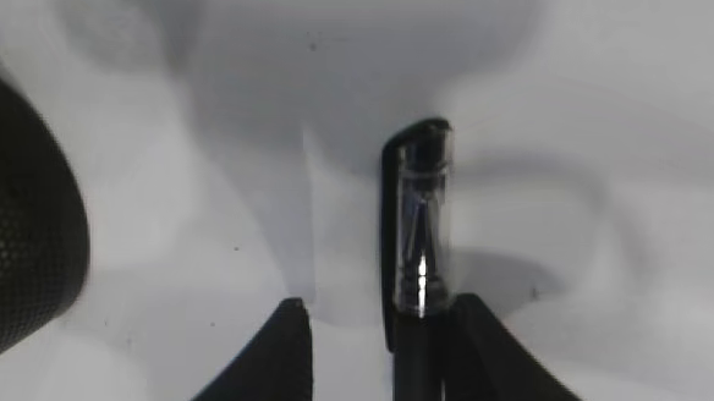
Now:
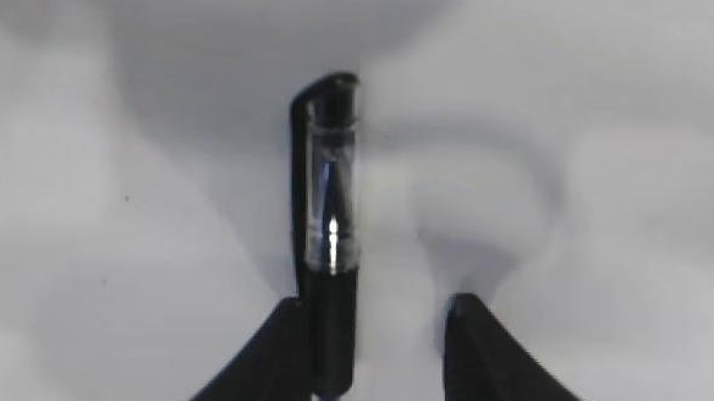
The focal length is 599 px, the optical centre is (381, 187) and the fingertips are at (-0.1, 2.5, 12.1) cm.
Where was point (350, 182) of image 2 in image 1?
[439, 224]
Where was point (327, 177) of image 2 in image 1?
[416, 217]
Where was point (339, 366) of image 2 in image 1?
out of view
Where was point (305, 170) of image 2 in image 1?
[395, 213]
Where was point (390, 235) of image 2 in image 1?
[478, 281]
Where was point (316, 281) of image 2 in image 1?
[403, 323]
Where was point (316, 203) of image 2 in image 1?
[405, 244]
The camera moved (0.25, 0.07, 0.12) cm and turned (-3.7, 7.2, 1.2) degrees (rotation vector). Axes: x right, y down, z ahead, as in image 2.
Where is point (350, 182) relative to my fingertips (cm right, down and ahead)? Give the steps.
Same point in image 1: (439, 224)
Lens distortion: small
With the camera's turn undone = (439, 224) rotated by (3.7, -7.2, -1.2) degrees = (364, 185)
Parallax in x = 364 - 350 = 14 px
Pixels from centre = 364 - 381 = -17 px
Depth = (focal length * move right - pixels from centre * move ahead) / parallax = (599 * 0.25 - (-17) * 0.12) / 14 = (149.75 - (-2.04)) / 14 = 151.79 / 14 = 10.8 cm
Right of the camera = (x - centre x) * depth / focal length = (350 - 381) * 10.8 / 599 = -0.6 cm
Down from the camera = (y - centre y) * depth / focal length = (182 - 187) * 10.8 / 599 = -0.1 cm
From the fingertips = (right, down, depth) - fingertips = (-0.6, -0.1, 10.8) - (-0.1, 2.5, 12.1) = (-0.5, -2.6, -1.3) cm
If I closed now, would that point be between the fingertips? no
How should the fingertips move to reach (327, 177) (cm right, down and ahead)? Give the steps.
Same point in image 1: (416, 217)
Lens distortion: small
With the camera's turn undone = (416, 217) rotated by (3.7, -7.2, -1.2) degrees = (341, 178)
Parallax in x = 341 - 327 = 14 px
Pixels from centre = 341 - 381 = -40 px
Depth = (focal length * move right - pixels from centre * move ahead) / parallax = (599 * 0.25 - (-40) * 0.12) / 14 = (149.75 - (-4.8)) / 14 = 154.55 / 14 = 11.0 cm
Right of the camera = (x - centre x) * depth / focal length = (327 - 381) * 11.0 / 599 = -1.0 cm
Down from the camera = (y - centre y) * depth / focal length = (177 - 187) * 11.0 / 599 = -0.2 cm
From the fingertips = (right, down, depth) - fingertips = (-1.0, -0.2, 11.0) - (-0.1, 2.5, 12.1) = (-0.9, -2.7, -1.1) cm
If I closed now, would that point be between the fingertips? no
